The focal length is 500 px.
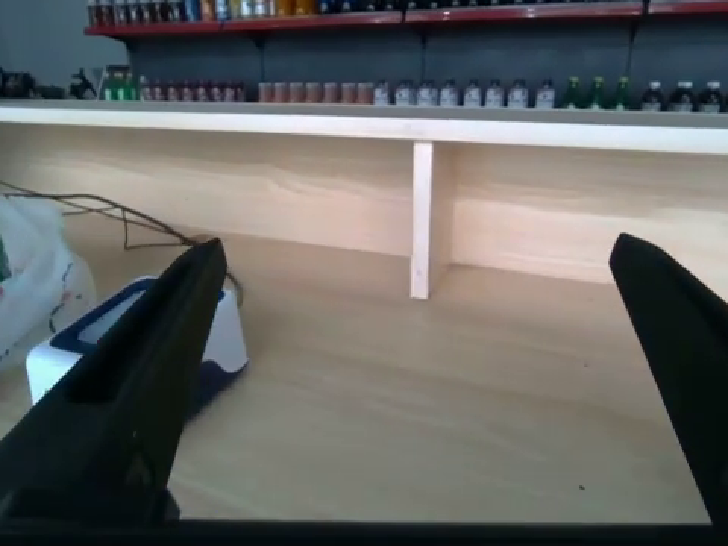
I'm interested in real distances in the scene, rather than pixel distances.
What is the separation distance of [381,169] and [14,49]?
3.660 meters

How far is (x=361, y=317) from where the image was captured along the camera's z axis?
0.477m

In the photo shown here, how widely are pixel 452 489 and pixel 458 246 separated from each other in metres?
0.315

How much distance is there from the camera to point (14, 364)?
0.406m

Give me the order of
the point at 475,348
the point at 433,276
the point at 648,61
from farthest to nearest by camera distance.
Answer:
1. the point at 648,61
2. the point at 433,276
3. the point at 475,348

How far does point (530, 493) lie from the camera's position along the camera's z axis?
0.277 m

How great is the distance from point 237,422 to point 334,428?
6.7 cm

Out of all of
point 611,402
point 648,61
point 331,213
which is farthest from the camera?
point 648,61

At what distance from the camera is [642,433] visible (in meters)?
0.318

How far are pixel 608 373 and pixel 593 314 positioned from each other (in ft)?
0.312

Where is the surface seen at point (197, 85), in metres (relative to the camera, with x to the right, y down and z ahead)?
(-0.721, -0.818, 2.185)

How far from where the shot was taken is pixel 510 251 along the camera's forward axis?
0.533 m

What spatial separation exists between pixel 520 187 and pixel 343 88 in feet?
5.520

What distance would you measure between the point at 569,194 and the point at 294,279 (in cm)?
30.4

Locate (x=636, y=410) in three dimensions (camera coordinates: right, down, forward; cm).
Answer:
(19.3, 9.7, 33.8)

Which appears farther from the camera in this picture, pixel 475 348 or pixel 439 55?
pixel 439 55

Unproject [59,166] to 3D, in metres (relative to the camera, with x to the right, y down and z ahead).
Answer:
(-0.479, -0.169, 0.799)

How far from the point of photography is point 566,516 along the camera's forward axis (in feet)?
0.862

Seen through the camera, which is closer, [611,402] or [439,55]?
[611,402]

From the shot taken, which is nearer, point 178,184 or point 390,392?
point 390,392

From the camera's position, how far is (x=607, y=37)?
5.757 feet

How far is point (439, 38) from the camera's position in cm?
195.7

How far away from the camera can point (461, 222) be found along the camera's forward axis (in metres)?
0.538
